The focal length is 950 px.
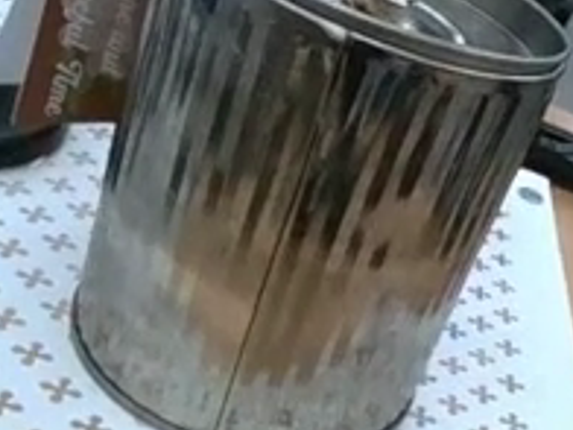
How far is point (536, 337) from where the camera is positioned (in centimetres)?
26.0

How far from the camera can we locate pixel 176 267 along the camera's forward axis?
0.179 meters

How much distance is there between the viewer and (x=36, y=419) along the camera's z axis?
0.614 ft

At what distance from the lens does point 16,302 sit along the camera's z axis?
215mm

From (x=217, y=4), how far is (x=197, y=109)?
17 millimetres

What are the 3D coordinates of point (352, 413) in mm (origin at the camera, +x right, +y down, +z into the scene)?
(13, 40, 192)

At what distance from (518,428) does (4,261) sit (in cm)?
12.1

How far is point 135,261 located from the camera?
0.185 metres

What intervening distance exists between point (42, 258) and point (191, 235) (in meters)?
0.068

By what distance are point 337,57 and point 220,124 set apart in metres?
0.024

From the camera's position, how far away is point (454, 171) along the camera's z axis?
6.39 inches

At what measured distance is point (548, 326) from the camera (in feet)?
0.880

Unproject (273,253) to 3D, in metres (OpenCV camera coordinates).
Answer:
(-0.002, 0.007, 0.169)

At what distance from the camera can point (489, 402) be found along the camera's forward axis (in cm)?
22.8

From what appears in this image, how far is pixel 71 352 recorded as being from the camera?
0.674ft

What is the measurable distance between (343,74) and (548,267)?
170 mm

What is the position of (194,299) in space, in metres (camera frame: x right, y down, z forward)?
(-0.015, 0.016, 0.179)
